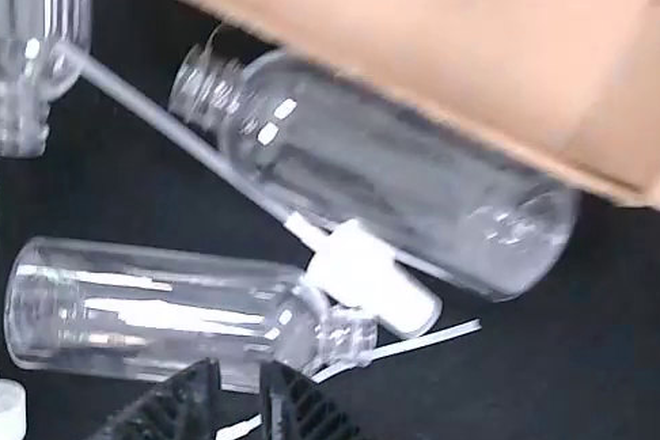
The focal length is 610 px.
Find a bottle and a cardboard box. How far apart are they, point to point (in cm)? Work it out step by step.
Bottle: at (336, 152), depth ~ 19.3 cm
Cardboard box: at (587, 78), depth ~ 18.4 cm
Difference across the image ~ 7.6 cm
Depth difference = 19.3 - 18.4 = 0.9 cm
Total distance = sqrt(difference across the image**2 + depth difference**2) = sqrt(7.6**2 + 0.9**2) = 7.7 cm
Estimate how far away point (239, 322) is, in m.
0.193
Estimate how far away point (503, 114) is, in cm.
18.9
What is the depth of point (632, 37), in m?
0.176
